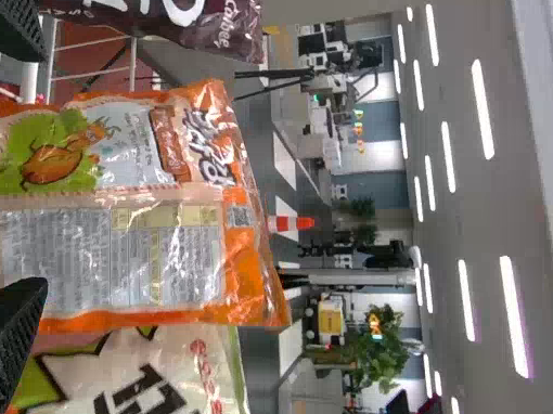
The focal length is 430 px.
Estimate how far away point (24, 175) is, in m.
0.212
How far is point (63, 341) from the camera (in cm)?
24.5
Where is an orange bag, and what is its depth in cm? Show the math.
Position in the image: (119, 196)
Endpoints: (67, 103), (77, 331)
Span in pixels = √((77 − 67)² + (331 − 103)²) = 228 px
True span ≈ 12.7 cm
Distance = focal length × true span / span in pixels = 430 × 12.7 / 228 = 24.0 cm
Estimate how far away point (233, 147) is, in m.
0.268
